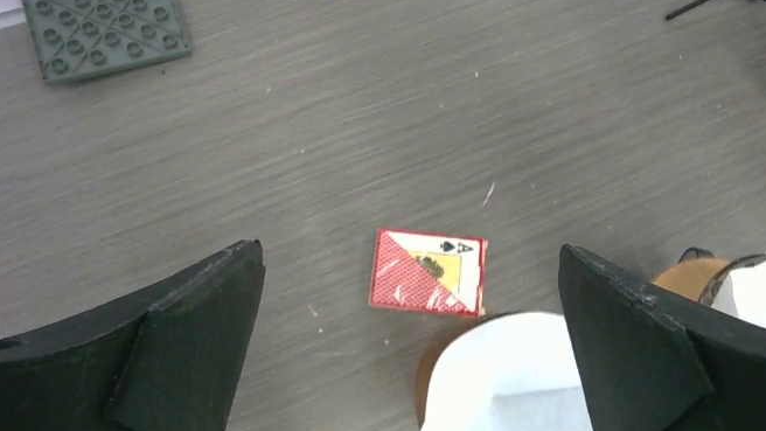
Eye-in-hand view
Would the red playing-card box @ [430, 266] go between two walls 14cm apart? Yes or no?
Answer:
Yes
How long is the red playing-card box @ [430, 266] from one end to the other?
Answer:
Around 9.1cm
What's the 3D distance the red playing-card box @ [430, 266] to the grey baseplate @ [99, 7]?
Answer:
Around 40.0cm
